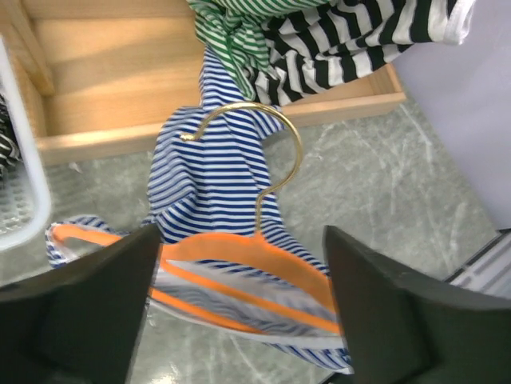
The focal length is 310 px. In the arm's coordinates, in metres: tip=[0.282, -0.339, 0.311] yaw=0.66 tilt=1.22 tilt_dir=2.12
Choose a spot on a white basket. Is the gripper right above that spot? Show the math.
White basket: pixel (25, 202)
Where the gripper would land: (186, 273)
Offset right in the image ≈ -0.203 m
Offset up in the image ≈ 0.076 m
Image right, in the arm's axes = (cos(yaw), sin(yaw)) = (cos(0.66), sin(0.66)) = (0.790, 0.613)
Image up, in the arm's axes = (-sin(yaw), cos(yaw)) = (-0.613, 0.790)
Move = offset right × image right + offset up × image up = -0.203 × (0.790, 0.613) + 0.076 × (-0.613, 0.790) = (-0.207, -0.064) m
Goal = tip + move = (0.282, -0.339) + (-0.207, -0.064) = (0.075, -0.403) m
Distance to move = √((-0.207)² + (-0.064)²) = 0.217 m
Lined up (within 0.02 m)? 0.217 ≥ 0.02, so no
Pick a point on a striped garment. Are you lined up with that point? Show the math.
Striped garment: pixel (329, 46)
Where the gripper would land: (186, 273)
Offset right in the image ≈ 0.161 m
Offset up in the image ≈ 0.307 m
Image right, in the arm's axes = (cos(yaw), sin(yaw)) = (cos(0.66), sin(0.66)) = (0.790, 0.613)
Image up, in the arm's axes = (-sin(yaw), cos(yaw)) = (-0.613, 0.790)
Move = offset right × image right + offset up × image up = 0.161 × (0.790, 0.613) + 0.307 × (-0.613, 0.790) = (-0.061, 0.341) m
Goal = tip + move = (0.282, -0.339) + (-0.061, 0.341) = (0.221, 0.002) m
Distance to move = √((-0.061)² + 0.341²) = 0.346 m
Lined up (within 0.02 m)? 0.346 ≥ 0.02, so no
